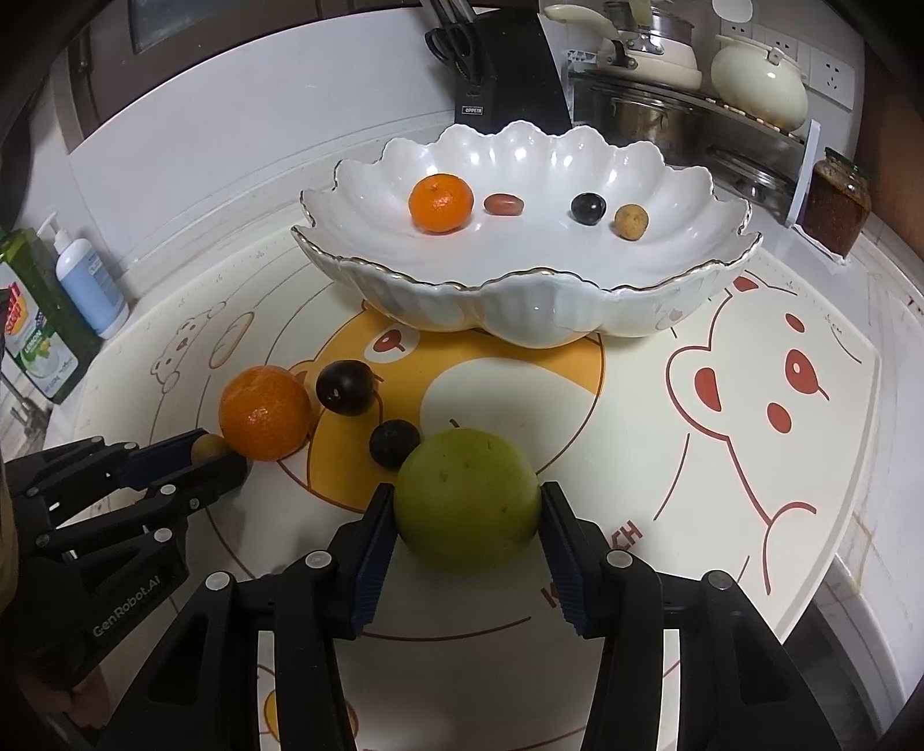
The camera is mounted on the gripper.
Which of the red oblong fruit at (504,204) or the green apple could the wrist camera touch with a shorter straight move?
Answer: the green apple
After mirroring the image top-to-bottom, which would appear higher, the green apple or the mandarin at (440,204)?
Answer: the green apple
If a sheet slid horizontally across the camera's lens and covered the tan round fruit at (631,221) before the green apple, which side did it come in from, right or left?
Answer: right
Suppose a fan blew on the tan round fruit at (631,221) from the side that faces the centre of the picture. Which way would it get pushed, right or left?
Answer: right
